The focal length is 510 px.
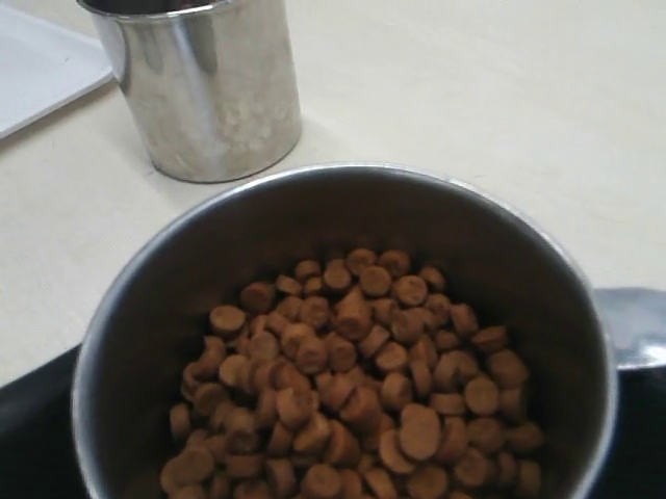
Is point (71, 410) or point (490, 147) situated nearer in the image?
point (71, 410)

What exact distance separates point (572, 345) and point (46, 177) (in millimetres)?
248

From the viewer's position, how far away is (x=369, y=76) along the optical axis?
0.304 m

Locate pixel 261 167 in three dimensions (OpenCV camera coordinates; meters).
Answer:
(-0.034, -0.030, 0.246)

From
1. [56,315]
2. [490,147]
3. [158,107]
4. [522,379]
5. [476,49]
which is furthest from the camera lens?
[476,49]

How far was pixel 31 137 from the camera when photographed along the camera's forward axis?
0.282 metres

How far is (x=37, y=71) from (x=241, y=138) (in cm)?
19.1

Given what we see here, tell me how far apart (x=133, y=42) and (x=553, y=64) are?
0.748 feet

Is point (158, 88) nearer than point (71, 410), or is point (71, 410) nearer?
point (71, 410)

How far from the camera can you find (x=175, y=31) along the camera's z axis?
18.7 cm

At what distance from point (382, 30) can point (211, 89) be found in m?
0.180

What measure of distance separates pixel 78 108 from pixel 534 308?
281 mm

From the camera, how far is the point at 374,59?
319 millimetres

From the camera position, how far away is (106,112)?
29.5cm

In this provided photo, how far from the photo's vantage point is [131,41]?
0.193 meters

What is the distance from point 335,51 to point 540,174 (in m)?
0.162

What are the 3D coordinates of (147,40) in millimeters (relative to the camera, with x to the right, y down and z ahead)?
(-68, -70, 190)

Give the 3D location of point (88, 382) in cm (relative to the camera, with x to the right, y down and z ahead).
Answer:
(-4.1, 2.6, 8.7)

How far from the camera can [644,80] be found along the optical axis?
0.916 ft

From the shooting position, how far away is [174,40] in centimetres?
19.0

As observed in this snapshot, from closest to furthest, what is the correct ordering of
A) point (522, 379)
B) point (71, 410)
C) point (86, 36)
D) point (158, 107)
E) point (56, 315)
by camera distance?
1. point (71, 410)
2. point (522, 379)
3. point (56, 315)
4. point (158, 107)
5. point (86, 36)

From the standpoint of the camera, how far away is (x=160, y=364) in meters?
0.115

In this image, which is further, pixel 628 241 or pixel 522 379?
pixel 628 241
